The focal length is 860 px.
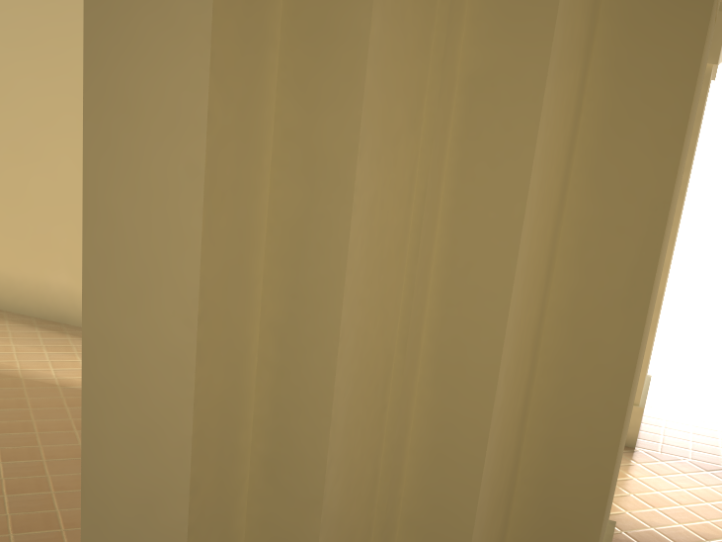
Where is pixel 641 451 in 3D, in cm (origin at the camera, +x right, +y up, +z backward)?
(276, -175, -822)

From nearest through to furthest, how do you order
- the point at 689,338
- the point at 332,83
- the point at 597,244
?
the point at 332,83 < the point at 597,244 < the point at 689,338

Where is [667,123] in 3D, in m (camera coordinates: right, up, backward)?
(1.31, 0.62, -3.78)

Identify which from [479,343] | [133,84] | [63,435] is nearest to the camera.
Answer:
[133,84]

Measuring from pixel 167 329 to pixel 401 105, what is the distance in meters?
0.98

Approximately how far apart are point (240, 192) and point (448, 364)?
3.84 ft

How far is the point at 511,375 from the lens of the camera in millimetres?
3395

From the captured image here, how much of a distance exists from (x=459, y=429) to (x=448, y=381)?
7.5 inches

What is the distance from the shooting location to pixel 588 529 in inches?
160

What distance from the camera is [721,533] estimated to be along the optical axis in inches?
253

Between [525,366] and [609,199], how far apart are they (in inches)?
33.1

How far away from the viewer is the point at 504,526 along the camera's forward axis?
4.03 metres

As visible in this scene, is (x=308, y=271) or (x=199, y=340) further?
(x=308, y=271)

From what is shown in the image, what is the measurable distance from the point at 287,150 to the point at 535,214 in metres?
1.14

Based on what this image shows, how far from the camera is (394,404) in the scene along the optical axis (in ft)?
10.1

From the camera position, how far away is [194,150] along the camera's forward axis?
7.25ft

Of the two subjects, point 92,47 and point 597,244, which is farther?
point 597,244

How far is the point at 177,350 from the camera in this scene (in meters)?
2.30

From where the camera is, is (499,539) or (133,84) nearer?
(133,84)

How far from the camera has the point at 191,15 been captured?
2171 mm

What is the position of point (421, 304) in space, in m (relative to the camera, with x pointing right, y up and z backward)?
(0.22, -0.12, -3.11)

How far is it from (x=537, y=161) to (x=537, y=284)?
68 cm

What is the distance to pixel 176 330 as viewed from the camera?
7.51 ft
